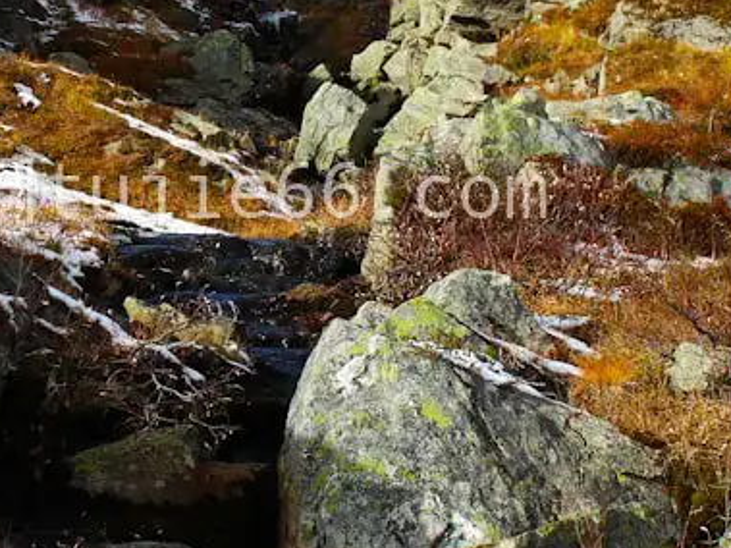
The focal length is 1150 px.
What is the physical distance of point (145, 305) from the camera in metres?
18.2

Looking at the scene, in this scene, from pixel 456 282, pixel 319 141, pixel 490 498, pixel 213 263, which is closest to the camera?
pixel 490 498

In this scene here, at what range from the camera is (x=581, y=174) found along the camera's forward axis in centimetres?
2300

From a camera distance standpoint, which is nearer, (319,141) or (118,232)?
(118,232)

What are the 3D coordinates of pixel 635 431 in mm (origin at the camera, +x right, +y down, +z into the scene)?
(2986, 1751, 14098)

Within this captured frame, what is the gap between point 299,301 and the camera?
71.3 ft

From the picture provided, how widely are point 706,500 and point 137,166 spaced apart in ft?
66.4

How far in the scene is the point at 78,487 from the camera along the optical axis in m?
13.7

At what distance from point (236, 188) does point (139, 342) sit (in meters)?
15.6

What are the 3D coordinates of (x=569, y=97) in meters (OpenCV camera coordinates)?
(5.73, -5.13, 34.25)

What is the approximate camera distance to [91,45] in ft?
146

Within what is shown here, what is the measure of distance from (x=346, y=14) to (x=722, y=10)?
20.4 m

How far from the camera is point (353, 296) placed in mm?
21730

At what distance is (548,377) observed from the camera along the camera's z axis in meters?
14.9

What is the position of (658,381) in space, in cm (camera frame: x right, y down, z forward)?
(342, 124, 1483)

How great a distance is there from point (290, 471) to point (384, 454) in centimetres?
128

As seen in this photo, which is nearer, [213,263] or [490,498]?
[490,498]

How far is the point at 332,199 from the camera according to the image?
32.1 meters

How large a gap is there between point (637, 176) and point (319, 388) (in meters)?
11.8

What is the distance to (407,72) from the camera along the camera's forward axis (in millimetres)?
40720

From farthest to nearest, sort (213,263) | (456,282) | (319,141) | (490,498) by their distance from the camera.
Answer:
(319,141), (213,263), (456,282), (490,498)

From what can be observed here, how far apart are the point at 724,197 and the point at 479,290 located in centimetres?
913

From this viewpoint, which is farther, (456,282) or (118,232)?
(118,232)
